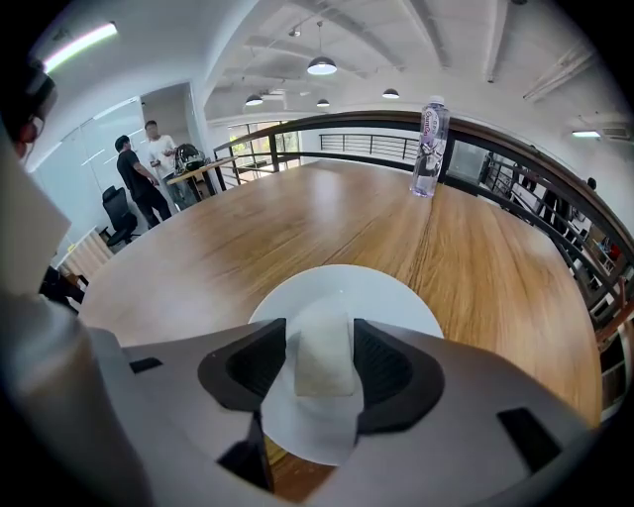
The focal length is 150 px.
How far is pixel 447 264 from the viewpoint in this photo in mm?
152

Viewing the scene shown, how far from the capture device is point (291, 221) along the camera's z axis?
24.1 cm

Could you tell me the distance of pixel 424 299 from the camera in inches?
4.87

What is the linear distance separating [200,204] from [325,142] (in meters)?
7.026

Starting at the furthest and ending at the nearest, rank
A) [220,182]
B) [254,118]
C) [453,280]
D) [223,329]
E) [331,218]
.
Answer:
[254,118], [220,182], [331,218], [453,280], [223,329]

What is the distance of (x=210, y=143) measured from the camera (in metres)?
2.026

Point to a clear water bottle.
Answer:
(428,148)

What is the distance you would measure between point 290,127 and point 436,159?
1019 mm

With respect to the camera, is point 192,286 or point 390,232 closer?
point 192,286

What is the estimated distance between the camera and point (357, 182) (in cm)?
37.5

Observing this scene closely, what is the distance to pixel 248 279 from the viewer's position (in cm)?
15.5

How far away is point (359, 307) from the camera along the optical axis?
4.64 inches

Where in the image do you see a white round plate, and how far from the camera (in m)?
(347, 287), 0.132 m

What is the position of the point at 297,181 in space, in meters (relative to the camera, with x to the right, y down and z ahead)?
(-0.058, -0.196, 0.404)

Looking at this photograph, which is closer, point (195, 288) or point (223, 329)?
point (223, 329)

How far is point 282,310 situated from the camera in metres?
0.120

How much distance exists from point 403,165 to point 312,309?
2.413ft

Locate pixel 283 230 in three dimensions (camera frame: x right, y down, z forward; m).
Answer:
(-0.052, -0.030, 0.223)

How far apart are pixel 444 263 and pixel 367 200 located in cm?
18.8
